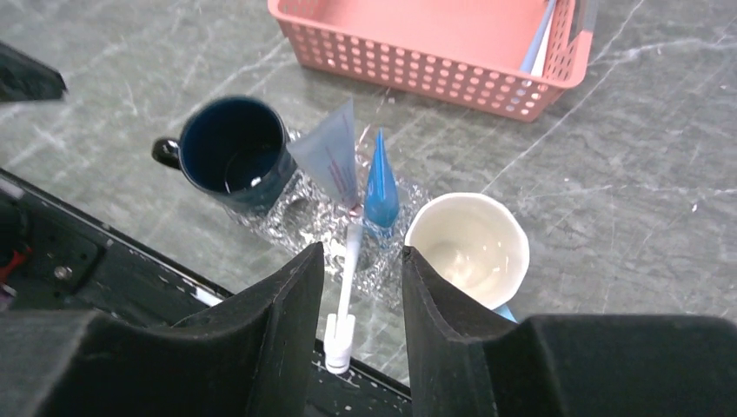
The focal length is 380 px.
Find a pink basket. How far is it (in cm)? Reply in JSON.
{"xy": [477, 36], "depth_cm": 43.5}
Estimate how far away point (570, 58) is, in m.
0.345
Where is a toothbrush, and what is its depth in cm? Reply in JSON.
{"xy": [341, 321], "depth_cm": 22.3}
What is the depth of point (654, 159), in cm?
39.3
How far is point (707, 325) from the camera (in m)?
0.033
